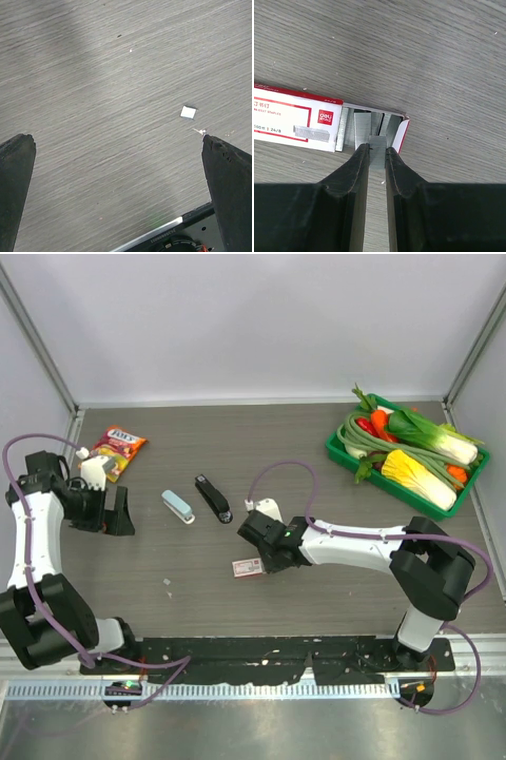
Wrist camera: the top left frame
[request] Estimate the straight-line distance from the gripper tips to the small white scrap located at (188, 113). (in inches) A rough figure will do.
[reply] 7 in
